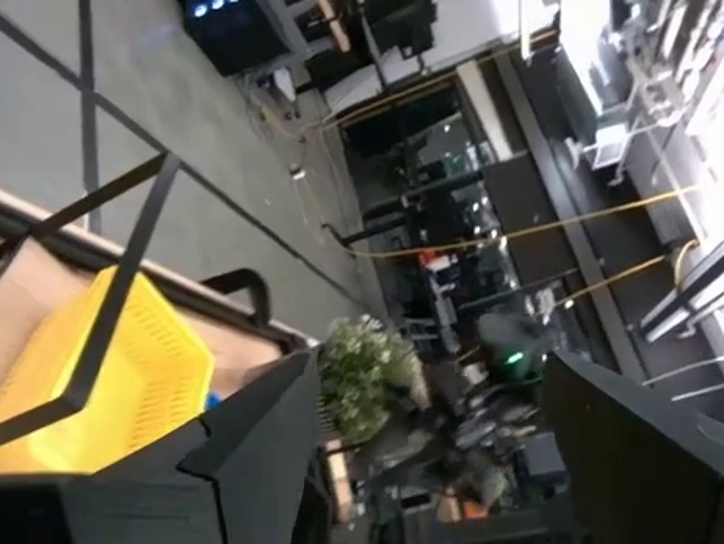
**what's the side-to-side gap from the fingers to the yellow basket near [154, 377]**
19.4 cm to the left

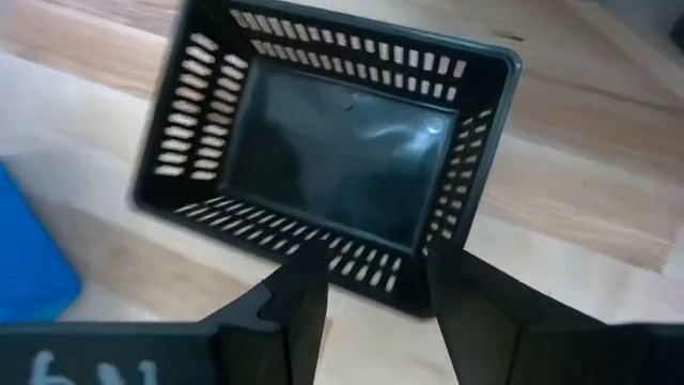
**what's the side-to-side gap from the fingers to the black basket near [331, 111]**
1.9 cm to the left

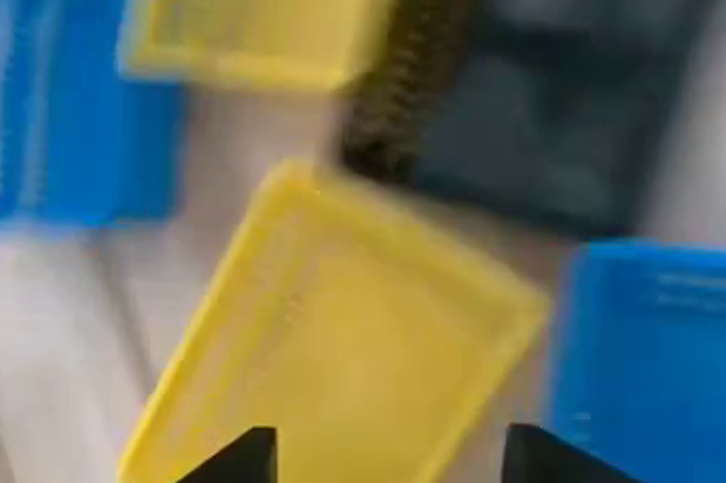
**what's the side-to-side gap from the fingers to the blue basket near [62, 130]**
16.2 cm to the left

